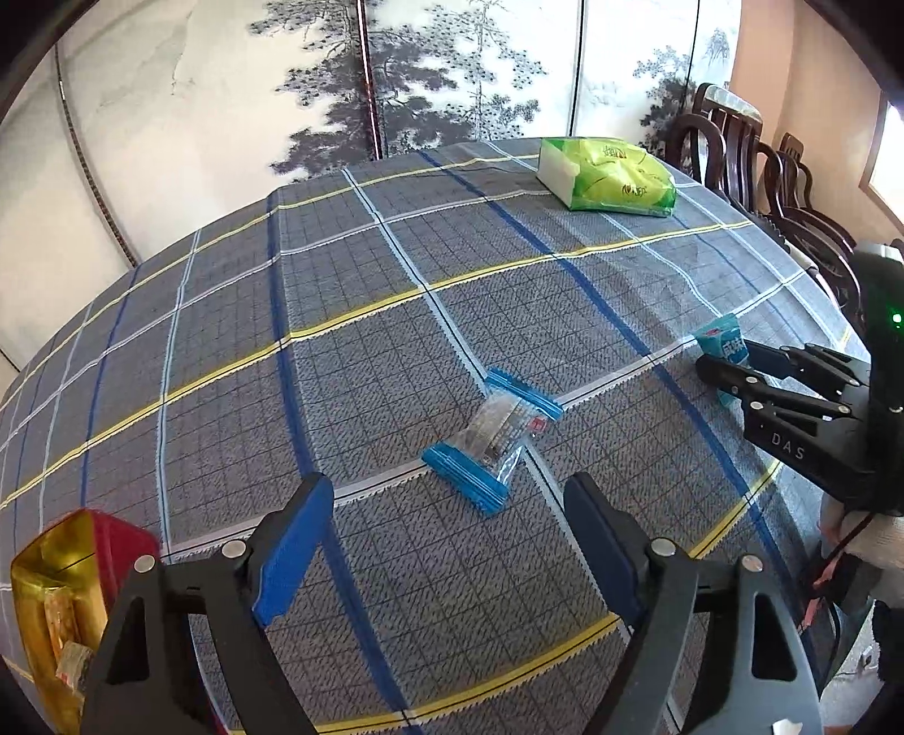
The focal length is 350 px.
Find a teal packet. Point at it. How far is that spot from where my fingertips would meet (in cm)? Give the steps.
Where the fingertips would meet: pixel (449, 475), depth ≈ 13.1 cm
Teal packet: pixel (478, 460), depth ≈ 14.9 cm
Forward = object depth − fingertip depth = 14.9 − 13.1 = 1.8 cm
Right of the fingertips ≈ 1.3 cm
Down from the fingertips ≈ -0.2 cm
Distance = √(forward² + right² + down²) = √(1.8² + 1.3² + (-0.2)²) = 2.2 cm
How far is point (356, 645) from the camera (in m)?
0.115
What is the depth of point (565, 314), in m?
0.217
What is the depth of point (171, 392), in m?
0.190
